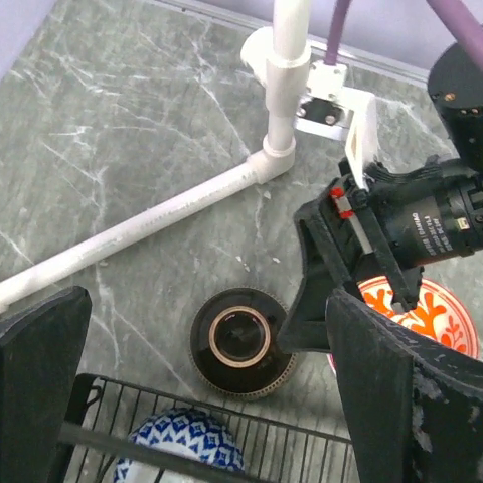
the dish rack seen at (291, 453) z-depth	40 cm
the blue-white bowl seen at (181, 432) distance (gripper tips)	25 cm
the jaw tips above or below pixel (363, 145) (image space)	below
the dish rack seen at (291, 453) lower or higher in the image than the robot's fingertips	lower
